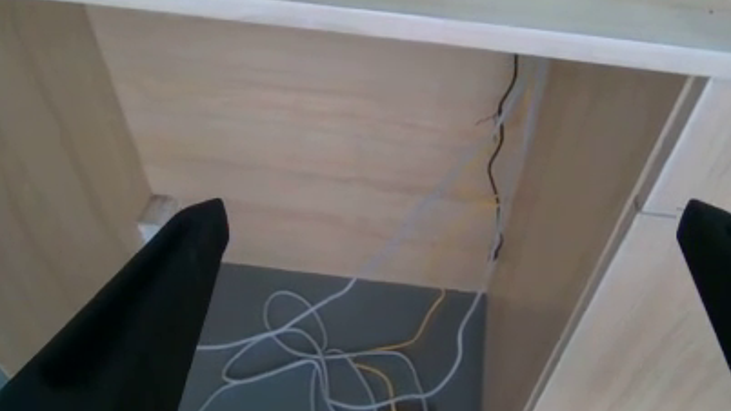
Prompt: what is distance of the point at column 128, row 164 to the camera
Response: Roughly 116.9 centimetres.

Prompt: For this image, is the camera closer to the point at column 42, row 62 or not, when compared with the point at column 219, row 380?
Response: Yes.

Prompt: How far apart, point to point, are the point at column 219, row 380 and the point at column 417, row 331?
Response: Roughly 41.4 centimetres.

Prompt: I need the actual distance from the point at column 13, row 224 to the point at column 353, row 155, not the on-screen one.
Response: Roughly 53.4 centimetres.

